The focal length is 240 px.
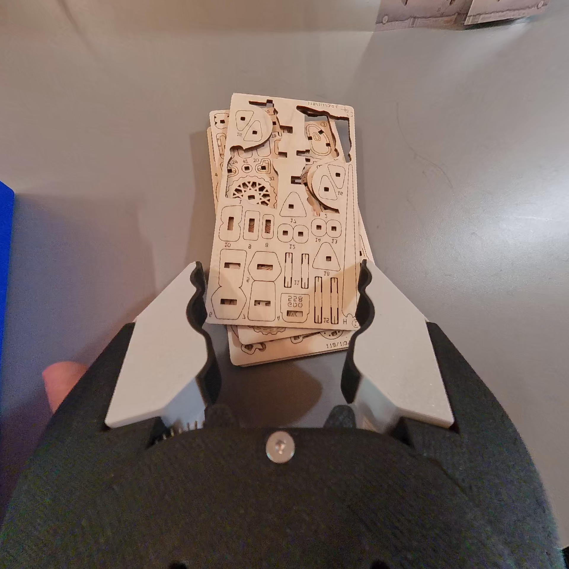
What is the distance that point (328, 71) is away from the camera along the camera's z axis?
206 millimetres

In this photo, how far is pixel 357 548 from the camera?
38 mm

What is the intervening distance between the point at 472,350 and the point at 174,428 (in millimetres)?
176

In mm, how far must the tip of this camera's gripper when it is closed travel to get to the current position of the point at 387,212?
89

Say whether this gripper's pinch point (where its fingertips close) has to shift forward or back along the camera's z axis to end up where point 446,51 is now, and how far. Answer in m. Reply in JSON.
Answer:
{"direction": "forward", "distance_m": 0.070}

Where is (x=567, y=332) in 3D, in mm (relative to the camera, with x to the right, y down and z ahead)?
(192, 32, 162)

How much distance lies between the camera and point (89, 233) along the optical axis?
0.155m

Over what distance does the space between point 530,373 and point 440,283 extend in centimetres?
7.8

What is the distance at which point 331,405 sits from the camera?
0.461 feet

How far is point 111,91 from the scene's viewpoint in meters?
0.184

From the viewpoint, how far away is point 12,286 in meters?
0.144

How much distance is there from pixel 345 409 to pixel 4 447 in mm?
180

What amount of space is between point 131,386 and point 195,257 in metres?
0.103

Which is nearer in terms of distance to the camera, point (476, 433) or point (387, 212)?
point (476, 433)

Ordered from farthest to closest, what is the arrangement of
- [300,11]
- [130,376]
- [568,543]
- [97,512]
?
[300,11] > [568,543] > [130,376] > [97,512]

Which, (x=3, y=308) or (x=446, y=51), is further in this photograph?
(x=446, y=51)

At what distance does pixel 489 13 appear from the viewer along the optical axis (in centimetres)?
22.5

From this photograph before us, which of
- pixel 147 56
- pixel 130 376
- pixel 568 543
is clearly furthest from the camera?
pixel 147 56

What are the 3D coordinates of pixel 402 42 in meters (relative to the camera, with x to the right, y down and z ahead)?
(0.110, -0.224, 0.221)

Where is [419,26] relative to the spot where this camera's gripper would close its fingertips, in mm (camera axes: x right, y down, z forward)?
(129, -231, 75)

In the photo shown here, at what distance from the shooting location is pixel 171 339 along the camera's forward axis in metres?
0.080

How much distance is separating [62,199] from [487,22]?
0.410 meters

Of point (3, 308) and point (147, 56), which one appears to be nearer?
point (3, 308)

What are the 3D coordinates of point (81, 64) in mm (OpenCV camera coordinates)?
(-160, -173, 188)

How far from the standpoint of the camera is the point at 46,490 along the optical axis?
47 mm

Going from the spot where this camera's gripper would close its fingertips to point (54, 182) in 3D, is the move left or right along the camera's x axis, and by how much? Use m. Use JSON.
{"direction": "left", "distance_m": 0.156}

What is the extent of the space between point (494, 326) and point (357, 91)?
21.2 centimetres
